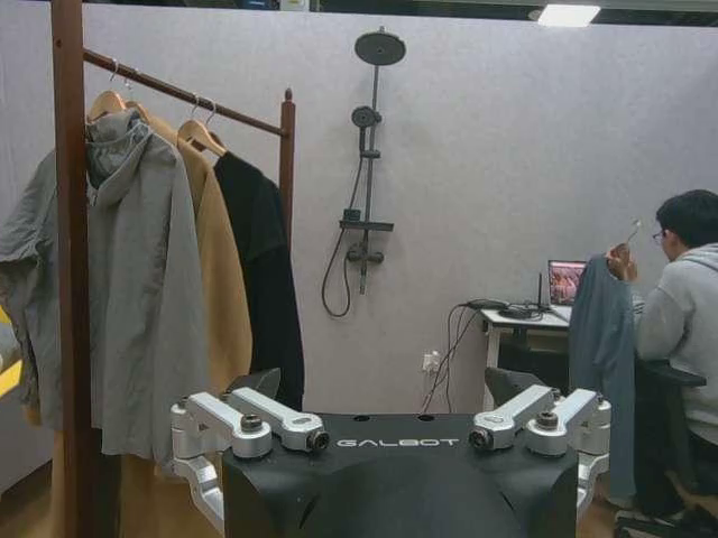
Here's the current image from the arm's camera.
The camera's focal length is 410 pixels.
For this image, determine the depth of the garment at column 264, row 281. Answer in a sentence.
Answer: The garment at column 264, row 281 sits 1.06 m from the camera.
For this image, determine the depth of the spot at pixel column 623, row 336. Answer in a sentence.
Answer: The spot at pixel column 623, row 336 sits 1.30 m from the camera.
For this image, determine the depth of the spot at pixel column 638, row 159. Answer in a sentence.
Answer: The spot at pixel column 638, row 159 sits 2.16 m from the camera.
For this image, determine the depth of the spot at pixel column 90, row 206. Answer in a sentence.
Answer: The spot at pixel column 90, row 206 sits 0.84 m from the camera.
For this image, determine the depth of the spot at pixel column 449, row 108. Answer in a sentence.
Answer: The spot at pixel column 449, row 108 sits 2.16 m from the camera.
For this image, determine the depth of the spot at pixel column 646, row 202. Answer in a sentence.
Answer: The spot at pixel column 646, row 202 sits 2.18 m from the camera.
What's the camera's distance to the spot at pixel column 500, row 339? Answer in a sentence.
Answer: The spot at pixel column 500, row 339 lies at roughly 2.00 m from the camera.
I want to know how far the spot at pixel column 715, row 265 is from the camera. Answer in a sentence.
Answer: Seen from the camera, the spot at pixel column 715, row 265 lies at a depth of 1.25 m.
